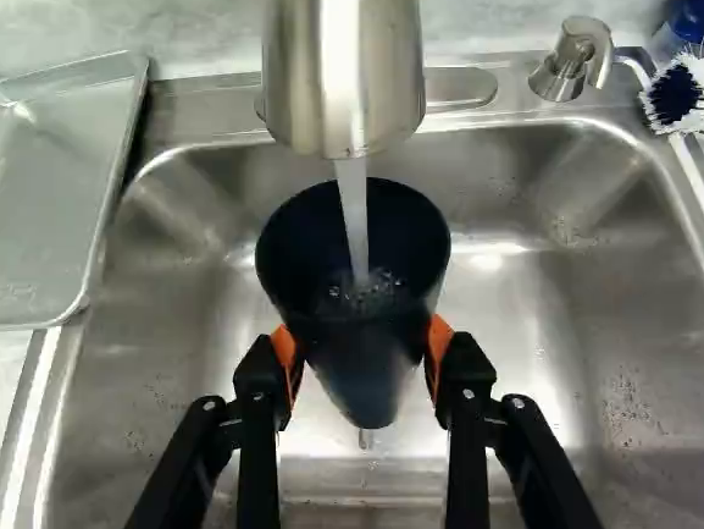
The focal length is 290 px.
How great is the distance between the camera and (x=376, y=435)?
390mm

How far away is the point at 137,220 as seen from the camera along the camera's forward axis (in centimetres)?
30.2

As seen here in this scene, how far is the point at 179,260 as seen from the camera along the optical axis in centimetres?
36.2

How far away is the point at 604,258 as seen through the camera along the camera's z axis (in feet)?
1.052

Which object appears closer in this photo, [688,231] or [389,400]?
[389,400]

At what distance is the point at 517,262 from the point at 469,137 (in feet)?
0.724

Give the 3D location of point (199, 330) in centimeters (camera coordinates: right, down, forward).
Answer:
(-20.1, 8.7, 38.8)

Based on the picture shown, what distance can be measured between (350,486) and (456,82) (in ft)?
1.607

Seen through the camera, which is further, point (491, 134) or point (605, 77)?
point (491, 134)

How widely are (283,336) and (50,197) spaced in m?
0.331

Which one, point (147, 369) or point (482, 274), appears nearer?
point (147, 369)

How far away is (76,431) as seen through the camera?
24.2cm

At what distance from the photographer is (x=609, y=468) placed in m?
0.304

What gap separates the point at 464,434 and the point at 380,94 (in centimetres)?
11.7

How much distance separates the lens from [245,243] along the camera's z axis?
458 millimetres

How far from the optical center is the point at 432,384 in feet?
0.478

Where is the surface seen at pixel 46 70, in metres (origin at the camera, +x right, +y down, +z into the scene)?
(-0.373, -0.238, 0.354)

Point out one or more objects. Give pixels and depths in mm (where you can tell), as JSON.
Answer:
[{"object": "cup", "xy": [361, 358]}, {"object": "brush", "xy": [675, 95], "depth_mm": 243}, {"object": "sink", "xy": [569, 376], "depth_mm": 365}, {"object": "tray", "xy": [33, 207], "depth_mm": 304}, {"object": "faucet", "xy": [325, 72], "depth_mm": 77}]
